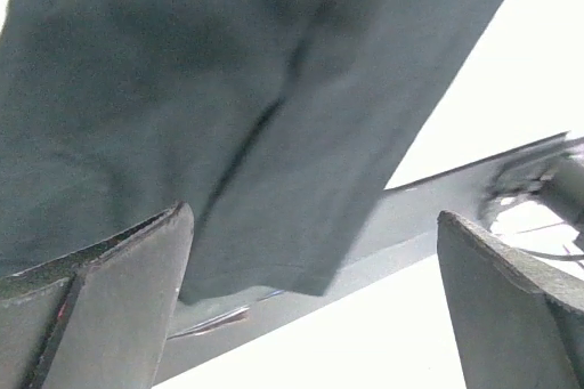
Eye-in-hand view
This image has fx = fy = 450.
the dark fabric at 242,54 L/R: left
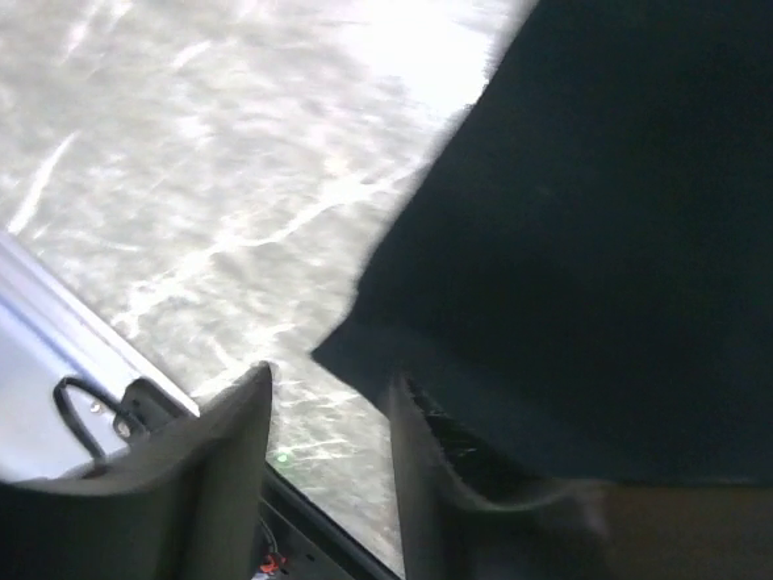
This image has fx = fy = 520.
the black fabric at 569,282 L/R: right
